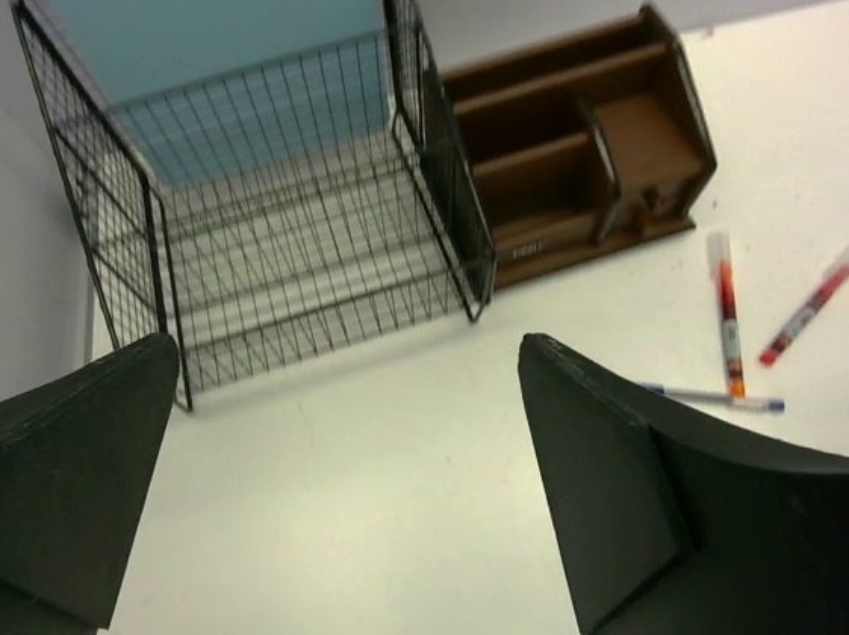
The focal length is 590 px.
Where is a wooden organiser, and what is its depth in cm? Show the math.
Position in the image: (584, 132)
Edges: (550, 42), (615, 250)
Apparent span = √((615 - 550)² + (250 - 42)²) = 218 px
True span ≈ 17.6 cm
Depth = focal length · true span / apparent span = 590 · 17.6 / 218 = 47.6 cm
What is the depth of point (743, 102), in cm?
56.3
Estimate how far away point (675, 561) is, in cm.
7.4
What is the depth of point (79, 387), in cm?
10.3
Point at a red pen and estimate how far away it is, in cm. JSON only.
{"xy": [793, 328], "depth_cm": 45.1}
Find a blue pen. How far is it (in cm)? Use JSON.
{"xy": [725, 396], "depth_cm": 43.8}
